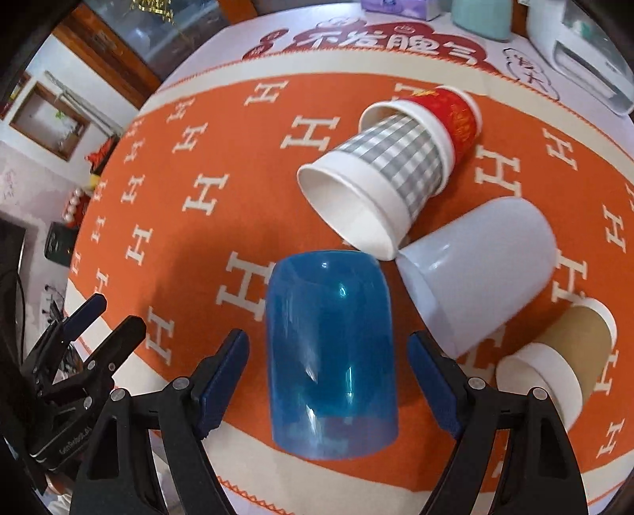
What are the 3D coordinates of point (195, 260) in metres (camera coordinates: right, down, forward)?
(-0.115, -0.011, 0.190)

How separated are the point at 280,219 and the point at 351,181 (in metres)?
0.09

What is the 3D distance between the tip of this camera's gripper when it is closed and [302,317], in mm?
33

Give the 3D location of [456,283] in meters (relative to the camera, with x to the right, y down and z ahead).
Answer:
(0.054, 0.005, 0.092)

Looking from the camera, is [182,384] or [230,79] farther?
[230,79]

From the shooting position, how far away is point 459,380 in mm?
73

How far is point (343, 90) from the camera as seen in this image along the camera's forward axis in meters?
0.20

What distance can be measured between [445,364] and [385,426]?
0.05m

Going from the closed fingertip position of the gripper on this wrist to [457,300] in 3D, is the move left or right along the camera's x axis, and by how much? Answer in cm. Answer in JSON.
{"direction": "right", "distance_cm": 5.3}

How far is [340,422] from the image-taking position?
93mm

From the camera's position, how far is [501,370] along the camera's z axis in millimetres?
110

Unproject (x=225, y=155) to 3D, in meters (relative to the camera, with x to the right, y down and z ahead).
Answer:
(-0.103, -0.118, 0.209)

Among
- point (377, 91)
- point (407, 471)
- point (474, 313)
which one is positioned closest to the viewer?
point (474, 313)

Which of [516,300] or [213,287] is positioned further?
[213,287]

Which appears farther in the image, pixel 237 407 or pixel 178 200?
pixel 178 200

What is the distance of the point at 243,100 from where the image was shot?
22.7cm

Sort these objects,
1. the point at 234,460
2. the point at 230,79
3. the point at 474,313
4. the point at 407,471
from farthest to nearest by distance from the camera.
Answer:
the point at 230,79, the point at 234,460, the point at 407,471, the point at 474,313

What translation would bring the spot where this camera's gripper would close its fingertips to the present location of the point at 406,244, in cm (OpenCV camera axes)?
(5.1, -5.6, 2.6)

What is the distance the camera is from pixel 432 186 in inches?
4.73

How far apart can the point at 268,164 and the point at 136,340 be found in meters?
0.19

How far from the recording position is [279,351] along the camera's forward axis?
0.342 ft

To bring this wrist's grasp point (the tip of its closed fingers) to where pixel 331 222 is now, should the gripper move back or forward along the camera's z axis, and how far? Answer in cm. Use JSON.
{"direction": "forward", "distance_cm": 2.5}

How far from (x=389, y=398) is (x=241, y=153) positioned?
23.2cm

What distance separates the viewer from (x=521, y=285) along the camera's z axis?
0.298ft

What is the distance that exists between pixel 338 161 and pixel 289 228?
0.08 meters

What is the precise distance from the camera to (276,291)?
0.11 metres

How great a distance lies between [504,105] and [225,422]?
398 millimetres
